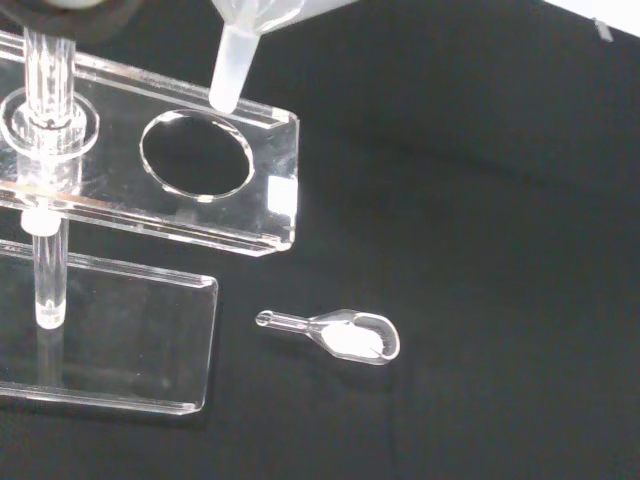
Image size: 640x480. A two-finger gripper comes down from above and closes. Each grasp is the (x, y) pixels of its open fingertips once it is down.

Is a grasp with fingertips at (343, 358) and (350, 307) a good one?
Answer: Yes

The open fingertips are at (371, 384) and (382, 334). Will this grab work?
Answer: No

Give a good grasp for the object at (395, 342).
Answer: [[334, 359], [341, 303]]

